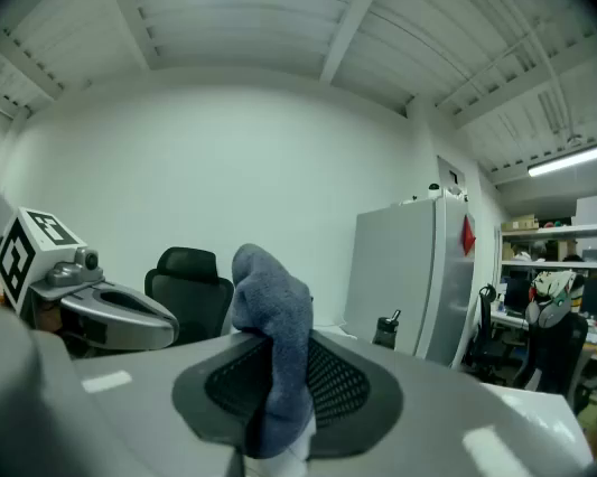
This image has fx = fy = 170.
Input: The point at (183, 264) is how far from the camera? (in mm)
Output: 828
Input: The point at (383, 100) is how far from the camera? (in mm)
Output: 1384
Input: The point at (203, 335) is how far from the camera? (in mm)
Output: 780
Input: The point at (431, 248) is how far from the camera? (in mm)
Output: 576
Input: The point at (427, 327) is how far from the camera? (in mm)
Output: 515
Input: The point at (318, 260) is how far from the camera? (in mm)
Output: 1079
